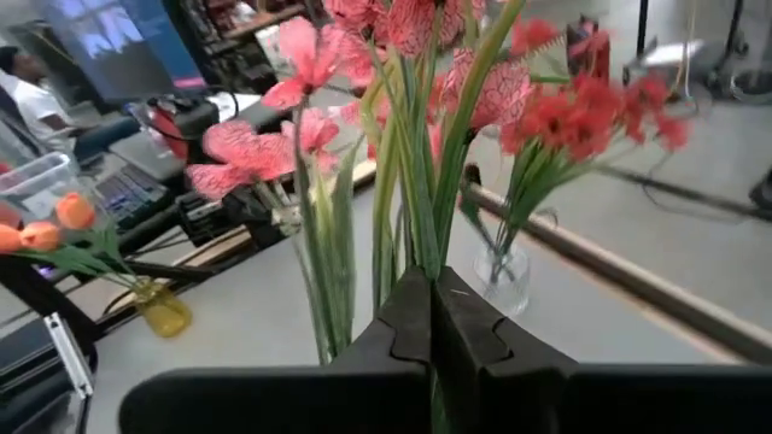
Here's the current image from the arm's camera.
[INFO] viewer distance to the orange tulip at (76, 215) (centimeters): 47.1
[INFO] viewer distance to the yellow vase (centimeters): 69.6
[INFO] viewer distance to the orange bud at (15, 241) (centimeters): 48.3
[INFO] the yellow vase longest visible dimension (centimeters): 11.3
